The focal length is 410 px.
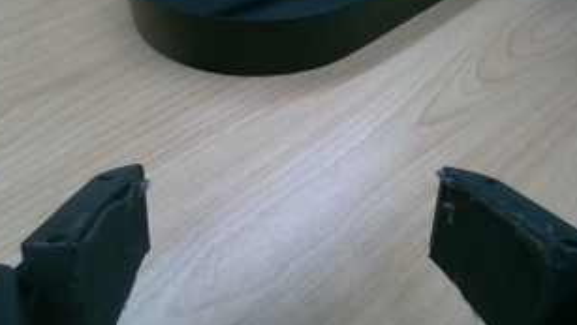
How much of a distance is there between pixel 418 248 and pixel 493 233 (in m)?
0.07

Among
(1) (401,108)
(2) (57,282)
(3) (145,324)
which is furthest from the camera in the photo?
(1) (401,108)

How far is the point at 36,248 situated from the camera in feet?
0.20

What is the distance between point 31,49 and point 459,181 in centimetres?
22.0

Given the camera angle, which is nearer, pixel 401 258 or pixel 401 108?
pixel 401 258

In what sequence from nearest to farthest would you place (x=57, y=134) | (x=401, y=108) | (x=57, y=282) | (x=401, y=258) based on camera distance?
(x=57, y=282) < (x=401, y=258) < (x=57, y=134) < (x=401, y=108)

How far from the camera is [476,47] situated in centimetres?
22.2

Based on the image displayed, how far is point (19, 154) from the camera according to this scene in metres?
0.16

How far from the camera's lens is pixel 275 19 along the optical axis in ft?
0.58

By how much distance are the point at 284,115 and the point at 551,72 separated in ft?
0.44

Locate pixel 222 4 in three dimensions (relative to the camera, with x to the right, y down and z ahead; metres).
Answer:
(-0.039, -0.093, 0.239)

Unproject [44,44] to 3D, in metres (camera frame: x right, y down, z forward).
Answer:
(-0.133, -0.064, 0.210)

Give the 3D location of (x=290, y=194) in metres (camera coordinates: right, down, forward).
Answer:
(0.000, 0.012, 0.155)

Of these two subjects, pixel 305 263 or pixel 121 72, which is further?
pixel 121 72

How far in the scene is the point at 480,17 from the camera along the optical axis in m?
0.24

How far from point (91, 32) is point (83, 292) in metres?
0.20

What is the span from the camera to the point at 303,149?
170mm

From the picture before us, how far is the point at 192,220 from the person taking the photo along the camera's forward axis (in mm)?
145

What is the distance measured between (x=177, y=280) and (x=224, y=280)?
15 mm

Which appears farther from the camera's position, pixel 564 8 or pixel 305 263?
pixel 564 8

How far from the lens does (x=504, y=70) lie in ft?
0.69

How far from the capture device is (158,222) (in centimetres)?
14.4

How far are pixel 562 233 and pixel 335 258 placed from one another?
0.08 metres
